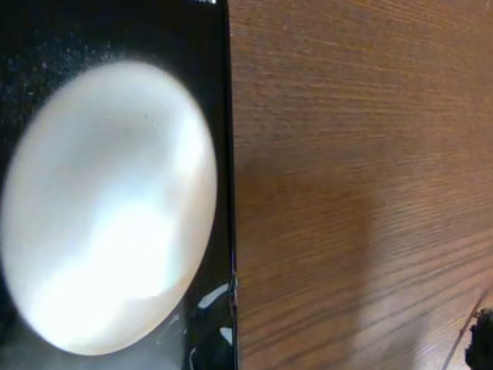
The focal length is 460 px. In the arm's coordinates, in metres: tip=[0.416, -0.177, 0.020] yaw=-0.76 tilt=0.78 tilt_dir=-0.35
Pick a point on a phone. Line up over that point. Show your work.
Phone: pixel (7, 4)
Spot straight below the gripper: (195, 287)
Offset right in the picture ≈ -0.038 m
Offset up in the picture ≈ 0.063 m
Picture right, in the arm's axes = (cos(yaw), sin(yaw)) = (cos(-0.76), sin(-0.76)) = (0.725, -0.689)
Picture up, in the arm's axes = (-sin(yaw), cos(yaw)) = (0.689, 0.725)
Move = offset right · picture right + offset up · picture up = -0.038 · (0.725, -0.689) + 0.063 · (0.689, 0.725) = (0.016, 0.072) m
Target = tip + move = (0.416, -0.177) + (0.016, 0.072) = (0.432, -0.105) m
Distance to move = √(0.016² + 0.072²) = 0.074 m
Lined up before moving (within 0.02 m)? 0.074 ≥ 0.02, so no
